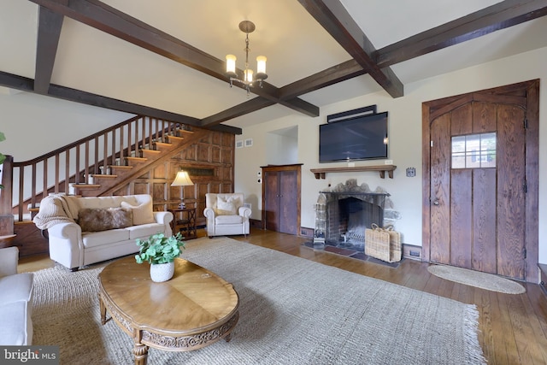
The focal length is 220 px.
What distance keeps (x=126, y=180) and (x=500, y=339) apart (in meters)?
5.79

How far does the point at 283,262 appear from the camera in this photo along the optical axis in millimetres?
3273

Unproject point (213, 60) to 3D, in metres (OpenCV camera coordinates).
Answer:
(-0.78, -1.57, 2.89)

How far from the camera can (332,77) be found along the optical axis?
10.4 feet

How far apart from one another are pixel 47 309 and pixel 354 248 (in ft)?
13.4

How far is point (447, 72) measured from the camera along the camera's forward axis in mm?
3314

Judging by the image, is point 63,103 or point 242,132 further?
point 242,132

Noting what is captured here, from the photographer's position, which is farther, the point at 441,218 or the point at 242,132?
the point at 242,132

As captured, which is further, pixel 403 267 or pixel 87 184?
pixel 87 184

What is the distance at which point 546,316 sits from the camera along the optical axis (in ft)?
6.63

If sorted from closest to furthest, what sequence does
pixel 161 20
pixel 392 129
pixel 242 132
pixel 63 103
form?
pixel 161 20 < pixel 392 129 < pixel 63 103 < pixel 242 132

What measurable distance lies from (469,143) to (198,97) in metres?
4.51

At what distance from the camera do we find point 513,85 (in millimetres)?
2883

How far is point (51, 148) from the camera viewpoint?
4.71m

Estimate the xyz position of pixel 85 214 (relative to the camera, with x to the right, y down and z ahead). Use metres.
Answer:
(-2.76, 0.46, 3.30)

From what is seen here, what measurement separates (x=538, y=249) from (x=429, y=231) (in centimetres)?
110

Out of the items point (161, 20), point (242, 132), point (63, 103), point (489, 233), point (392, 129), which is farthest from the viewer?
point (242, 132)

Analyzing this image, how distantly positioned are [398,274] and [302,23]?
3.21 m

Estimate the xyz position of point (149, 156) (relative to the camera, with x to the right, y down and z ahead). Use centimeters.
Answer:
(-277, -59, 501)

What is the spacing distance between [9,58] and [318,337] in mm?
4845

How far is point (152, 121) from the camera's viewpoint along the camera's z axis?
18.1ft

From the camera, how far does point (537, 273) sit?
8.87 ft

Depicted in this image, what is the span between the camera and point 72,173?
195 inches
